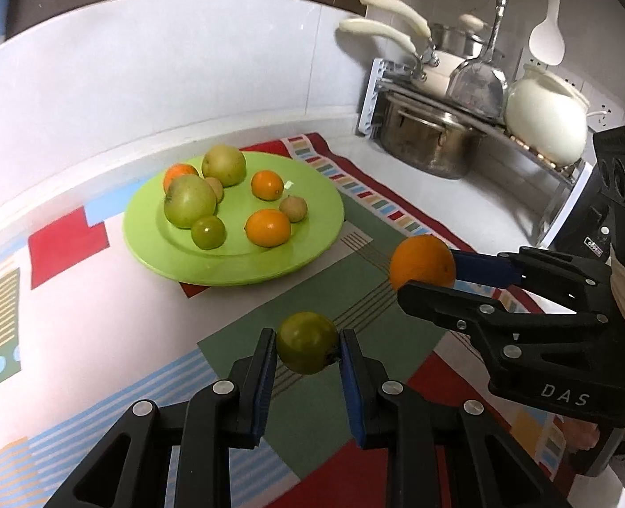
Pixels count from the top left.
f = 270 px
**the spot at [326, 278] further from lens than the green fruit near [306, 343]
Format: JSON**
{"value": true}

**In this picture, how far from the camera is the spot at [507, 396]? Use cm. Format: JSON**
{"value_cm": 6.6}

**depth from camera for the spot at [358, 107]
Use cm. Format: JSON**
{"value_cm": 48.9}

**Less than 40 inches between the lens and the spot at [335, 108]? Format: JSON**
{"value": true}

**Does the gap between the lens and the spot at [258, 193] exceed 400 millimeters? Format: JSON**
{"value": false}

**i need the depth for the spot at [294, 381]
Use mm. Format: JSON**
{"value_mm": 158}

